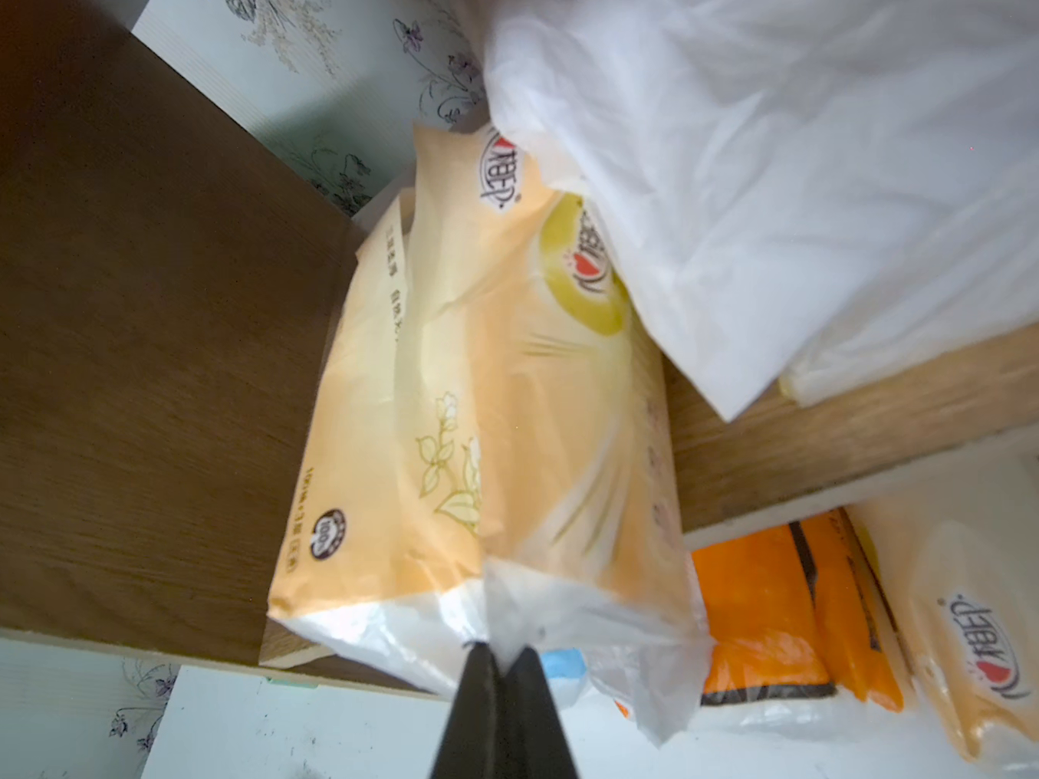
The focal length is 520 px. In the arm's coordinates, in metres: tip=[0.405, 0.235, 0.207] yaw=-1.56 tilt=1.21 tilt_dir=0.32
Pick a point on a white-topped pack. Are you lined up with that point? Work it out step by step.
White-topped pack: pixel (866, 162)
Going straight down, the gripper lands at: (689, 721)
Offset right in the image ~ 0.082 m
Offset up in the image ~ 0.049 m
Image right, in the arm's axes = (cos(yaw), sin(yaw)) = (cos(-1.56), sin(-1.56)) = (0.011, -1.000)
Image up, in the arm's axes = (-sin(yaw), cos(yaw)) = (1.000, 0.011)
Move = offset right * image right + offset up * image up = 0.082 * (0.011, -1.000) + 0.049 * (1.000, 0.011) = (0.050, -0.081) m
Goal = tip + move = (0.405, 0.235) + (0.050, -0.081) = (0.455, 0.154) m
Distance to move = sqrt(0.050**2 + (-0.081)**2) = 0.095 m
Lined up (within 0.02 m)? 0.095 >= 0.02, so no
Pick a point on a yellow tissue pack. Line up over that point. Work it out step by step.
Yellow tissue pack: pixel (493, 433)
Going straight down, the gripper lands at: (689, 721)
Offset right in the image ~ 0.015 m, ignoring height (the point only appears left of the landing spot because of the viewpoint)
Offset up in the image ~ 0.033 m
Image right, in the arm's axes = (cos(yaw), sin(yaw)) = (cos(-1.56), sin(-1.56)) = (0.011, -1.000)
Image up, in the arm's axes = (-sin(yaw), cos(yaw)) = (1.000, 0.011)
Move = offset right * image right + offset up * image up = 0.015 * (0.011, -1.000) + 0.033 * (1.000, 0.011) = (0.033, -0.015) m
Goal = tip + move = (0.405, 0.235) + (0.033, -0.015) = (0.438, 0.220) m
Distance to move = sqrt(0.033**2 + (-0.015)**2) = 0.036 m
Lined up already (within 0.02 m)? 0.036 >= 0.02, so no
